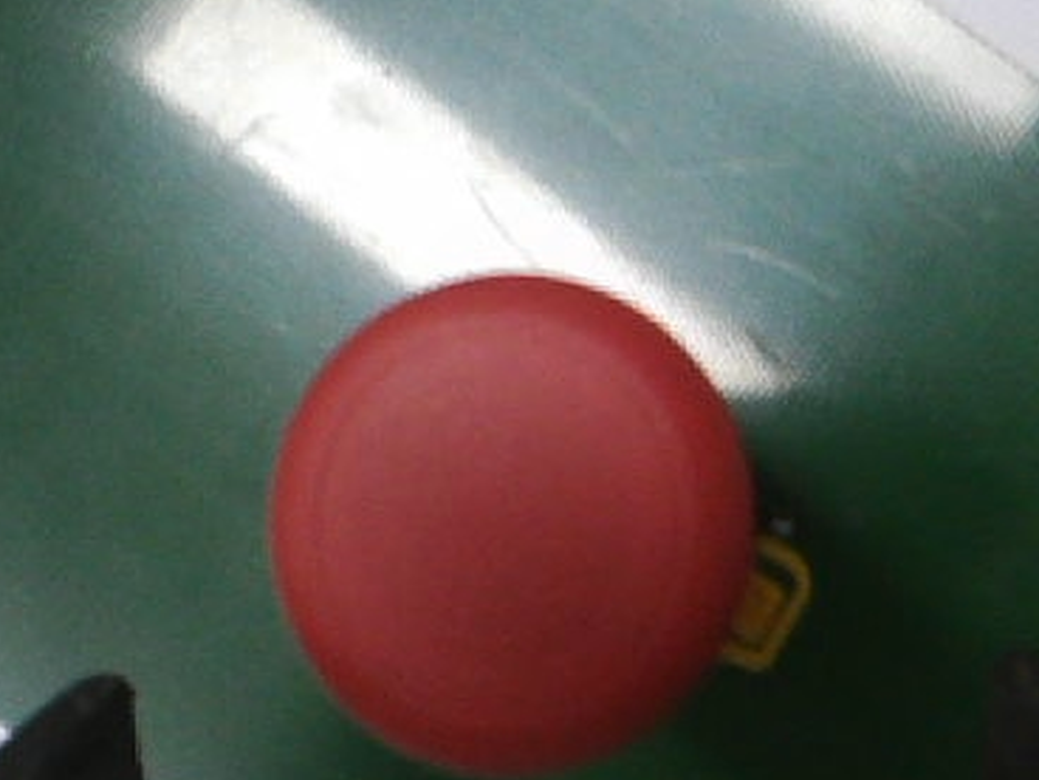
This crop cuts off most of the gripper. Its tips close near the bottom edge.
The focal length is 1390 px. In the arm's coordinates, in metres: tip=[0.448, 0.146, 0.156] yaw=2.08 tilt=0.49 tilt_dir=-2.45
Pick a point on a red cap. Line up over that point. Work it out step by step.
Red cap: pixel (509, 518)
Spot straight below the gripper: (591, 775)
Gap right in the picture ≈ -0.005 m
Gap up in the picture ≈ 0.021 m
Picture right, in the arm's axes = (cos(yaw), sin(yaw)) = (cos(2.08), sin(2.08)) = (-0.487, 0.873)
Picture up, in the arm's axes = (-sin(yaw), cos(yaw)) = (-0.873, -0.487)
Move = gap right * picture right + gap up * picture up = -0.005 * (-0.487, 0.873) + 0.021 * (-0.873, -0.487) = (-0.016, -0.015) m
Goal = tip + move = (0.448, 0.146) + (-0.016, -0.015) = (0.432, 0.131) m
Length of the move = sqrt((-0.016)^2 + (-0.015)^2) = 0.022 m
Already lined up (within 0.02 m)? 0.022 >= 0.02, so no
